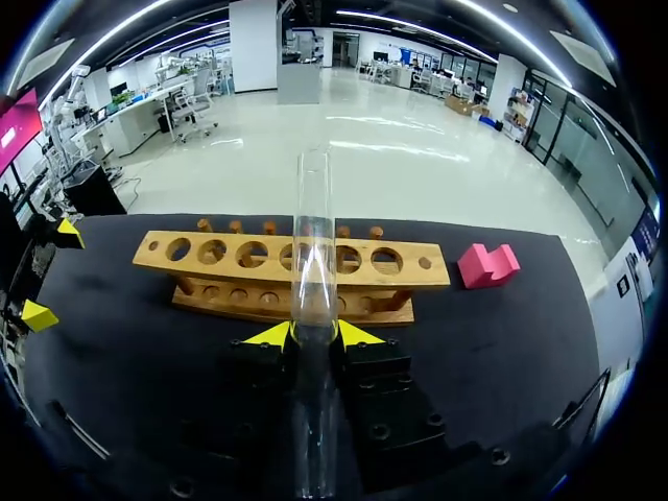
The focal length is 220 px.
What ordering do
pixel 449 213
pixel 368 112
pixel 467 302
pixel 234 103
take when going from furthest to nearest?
pixel 234 103, pixel 368 112, pixel 449 213, pixel 467 302

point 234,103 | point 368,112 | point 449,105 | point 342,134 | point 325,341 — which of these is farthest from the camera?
point 449,105

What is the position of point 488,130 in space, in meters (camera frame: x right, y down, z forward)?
(3.813, -2.548, 3.420)

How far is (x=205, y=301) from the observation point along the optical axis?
0.612ft

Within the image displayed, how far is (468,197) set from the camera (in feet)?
5.705

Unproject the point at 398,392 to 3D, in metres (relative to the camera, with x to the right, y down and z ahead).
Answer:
(0.027, 0.052, 0.060)

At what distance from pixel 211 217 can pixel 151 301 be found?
135 millimetres

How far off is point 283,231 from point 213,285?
10.3 centimetres

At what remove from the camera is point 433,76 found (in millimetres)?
4163

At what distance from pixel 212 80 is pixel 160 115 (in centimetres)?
182.2

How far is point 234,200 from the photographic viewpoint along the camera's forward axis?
149.3cm

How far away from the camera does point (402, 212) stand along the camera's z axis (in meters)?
1.529

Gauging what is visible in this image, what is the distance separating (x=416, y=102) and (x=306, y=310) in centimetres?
524.3

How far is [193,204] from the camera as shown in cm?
145.2

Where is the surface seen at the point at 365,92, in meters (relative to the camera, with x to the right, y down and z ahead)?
(0.937, -3.140, 3.745)

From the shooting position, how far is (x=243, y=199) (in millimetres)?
1500

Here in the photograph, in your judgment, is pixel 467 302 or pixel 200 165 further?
pixel 200 165

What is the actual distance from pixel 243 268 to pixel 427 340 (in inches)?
7.00

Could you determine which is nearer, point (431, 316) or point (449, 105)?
point (431, 316)

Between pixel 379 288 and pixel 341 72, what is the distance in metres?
6.384

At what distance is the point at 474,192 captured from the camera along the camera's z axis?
1815 millimetres

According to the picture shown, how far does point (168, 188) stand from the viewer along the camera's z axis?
1.578 meters

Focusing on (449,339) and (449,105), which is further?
(449,105)
